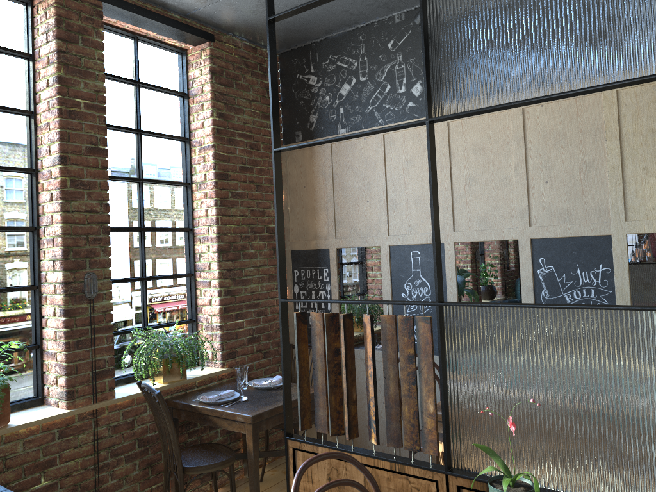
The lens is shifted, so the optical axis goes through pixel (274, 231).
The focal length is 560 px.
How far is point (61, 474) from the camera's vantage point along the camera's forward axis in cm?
306

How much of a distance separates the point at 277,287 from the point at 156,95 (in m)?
1.76

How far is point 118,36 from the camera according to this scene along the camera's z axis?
3864 mm

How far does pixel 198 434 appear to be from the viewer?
12.6ft

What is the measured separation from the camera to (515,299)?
354 cm

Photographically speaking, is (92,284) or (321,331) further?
(92,284)

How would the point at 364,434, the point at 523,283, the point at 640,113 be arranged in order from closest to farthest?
the point at 640,113, the point at 523,283, the point at 364,434

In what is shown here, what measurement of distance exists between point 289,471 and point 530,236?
2.09 metres

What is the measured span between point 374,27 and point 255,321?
2.39 m

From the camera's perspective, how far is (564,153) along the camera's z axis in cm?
337

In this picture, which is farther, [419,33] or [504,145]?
[419,33]

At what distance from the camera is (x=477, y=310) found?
1.96 meters

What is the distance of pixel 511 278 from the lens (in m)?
3.56

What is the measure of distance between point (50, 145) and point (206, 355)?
171cm

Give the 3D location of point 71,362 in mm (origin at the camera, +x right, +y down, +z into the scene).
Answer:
(-1128, 728, 3141)

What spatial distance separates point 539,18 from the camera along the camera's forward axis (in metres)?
1.84

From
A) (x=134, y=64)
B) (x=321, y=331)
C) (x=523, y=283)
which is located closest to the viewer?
(x=321, y=331)

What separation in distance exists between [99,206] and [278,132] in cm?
136

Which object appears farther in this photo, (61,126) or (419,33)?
(419,33)

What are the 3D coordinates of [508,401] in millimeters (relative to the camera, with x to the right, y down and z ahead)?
(790, 573, 1897)

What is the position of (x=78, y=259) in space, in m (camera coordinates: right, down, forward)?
(-1.12, 0.16, 3.23)

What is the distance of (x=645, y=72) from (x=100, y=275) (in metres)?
2.78

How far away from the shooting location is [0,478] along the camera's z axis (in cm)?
281
